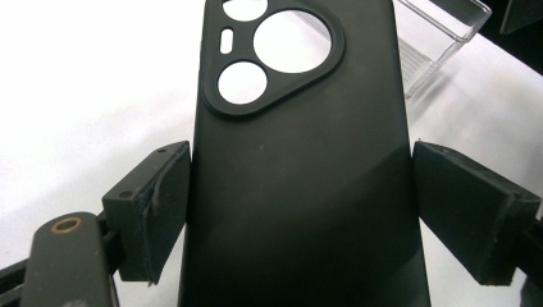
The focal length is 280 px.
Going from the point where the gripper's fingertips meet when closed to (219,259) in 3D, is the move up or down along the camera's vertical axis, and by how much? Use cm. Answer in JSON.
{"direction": "down", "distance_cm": 3.2}

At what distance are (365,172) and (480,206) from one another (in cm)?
3.2

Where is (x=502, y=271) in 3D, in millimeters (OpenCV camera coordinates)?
(57, 29, 68)

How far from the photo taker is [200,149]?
0.323 ft

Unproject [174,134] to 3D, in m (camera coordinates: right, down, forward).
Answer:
(-0.068, -0.013, 0.196)

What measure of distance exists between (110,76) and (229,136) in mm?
161

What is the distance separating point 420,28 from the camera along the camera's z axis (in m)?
0.247

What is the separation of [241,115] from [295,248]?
0.048 m

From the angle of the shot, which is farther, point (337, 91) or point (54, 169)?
point (54, 169)

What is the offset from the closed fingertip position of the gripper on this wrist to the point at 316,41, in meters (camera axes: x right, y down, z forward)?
(0.038, -0.121, 0.183)

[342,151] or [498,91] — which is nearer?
[342,151]

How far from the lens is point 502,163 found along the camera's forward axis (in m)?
0.274

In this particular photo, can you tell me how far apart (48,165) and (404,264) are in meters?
0.193

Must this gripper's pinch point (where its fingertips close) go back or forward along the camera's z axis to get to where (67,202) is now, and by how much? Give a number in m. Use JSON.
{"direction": "forward", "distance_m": 0.045}

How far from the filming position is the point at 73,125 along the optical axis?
18.1 cm

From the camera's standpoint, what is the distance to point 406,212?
0.293 ft

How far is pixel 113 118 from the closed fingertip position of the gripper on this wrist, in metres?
0.145

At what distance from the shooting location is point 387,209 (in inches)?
3.51

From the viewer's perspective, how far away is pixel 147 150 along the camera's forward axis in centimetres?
18.5

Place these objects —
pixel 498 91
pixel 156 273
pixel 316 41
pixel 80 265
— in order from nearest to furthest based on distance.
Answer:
pixel 80 265 < pixel 156 273 < pixel 316 41 < pixel 498 91

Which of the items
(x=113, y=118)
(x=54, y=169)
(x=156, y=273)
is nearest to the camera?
(x=156, y=273)

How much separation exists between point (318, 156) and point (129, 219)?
0.192 feet

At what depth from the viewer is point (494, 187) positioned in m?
0.065

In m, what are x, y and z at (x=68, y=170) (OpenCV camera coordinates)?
(-0.122, 0.010, 0.166)

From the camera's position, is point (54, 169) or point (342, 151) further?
point (54, 169)

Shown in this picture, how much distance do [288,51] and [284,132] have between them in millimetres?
201

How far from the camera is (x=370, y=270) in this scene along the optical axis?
0.280ft
